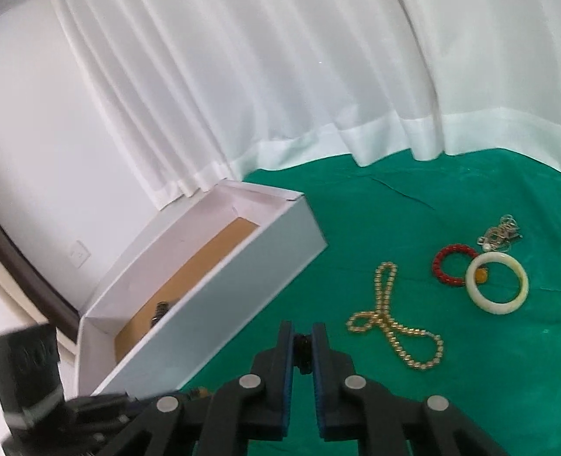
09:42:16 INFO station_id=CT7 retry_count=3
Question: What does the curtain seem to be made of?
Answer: Thin, lightweight fabric

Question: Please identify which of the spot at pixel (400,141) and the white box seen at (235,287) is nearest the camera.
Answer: For the spot at pixel (400,141) versus the white box seen at (235,287), closer to the camera is the white box seen at (235,287).

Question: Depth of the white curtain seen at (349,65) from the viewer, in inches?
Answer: Relative to the camera, the white curtain seen at (349,65) sits at a depth of 17.9 in.

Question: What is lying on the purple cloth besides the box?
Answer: The cloth is green, not purple, and it has several pieces of jewellery on it.

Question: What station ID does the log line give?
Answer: CT7

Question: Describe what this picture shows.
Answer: A black gripper is in front of a cloth-covered surface with an open box and some jewellery on it, and a curtain hangs behind.

